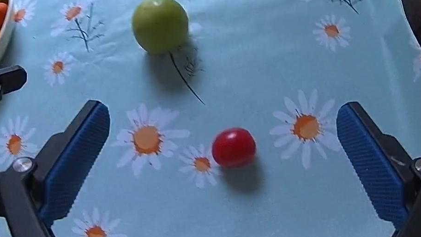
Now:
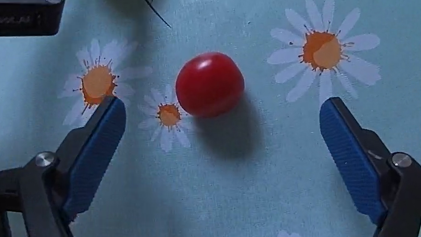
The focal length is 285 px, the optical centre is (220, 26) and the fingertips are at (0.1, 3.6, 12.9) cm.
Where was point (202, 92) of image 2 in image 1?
[229, 153]
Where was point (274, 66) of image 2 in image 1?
[274, 136]
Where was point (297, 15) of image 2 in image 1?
[292, 102]
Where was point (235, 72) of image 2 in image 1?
[251, 142]
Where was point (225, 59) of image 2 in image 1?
[245, 133]
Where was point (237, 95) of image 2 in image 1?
[251, 156]
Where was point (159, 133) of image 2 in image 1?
[195, 175]
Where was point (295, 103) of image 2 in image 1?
[286, 160]
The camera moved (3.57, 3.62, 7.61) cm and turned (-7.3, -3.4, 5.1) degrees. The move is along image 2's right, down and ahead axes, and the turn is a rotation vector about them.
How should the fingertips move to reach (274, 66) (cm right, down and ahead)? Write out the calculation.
In image 1: (274, 136)
Lens distortion: too large to triangulate
Depth by eye ≈ 15.4 cm
Right of the camera = (x − centre x) × depth ÷ focal length = (274 − 220) × 15.4 ÷ 285 = 2.9 cm
Down from the camera = (y − centre y) × depth ÷ focal length = (66 − 26) × 15.4 ÷ 285 = 2.2 cm
Offset = (right, down, depth) − fingertips = (2.9, 2.2, 15.4) − (0.1, 3.6, 12.9) = (2.8, -1.4, 2.5) cm
Would closing now pinch that exact spot? no
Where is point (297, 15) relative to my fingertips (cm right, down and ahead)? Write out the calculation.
In image 1: (292, 102)
Lens distortion: too large to triangulate
Depth by eye ≈ 16.5 cm
Right of the camera ≈ 4.6 cm
Down from the camera ≈ -0.7 cm
Offset = (right, down, depth) − fingertips = (4.6, -0.7, 16.5) − (0.1, 3.6, 12.9) = (4.5, -4.3, 3.6) cm
Would closing now pinch that exact spot? no
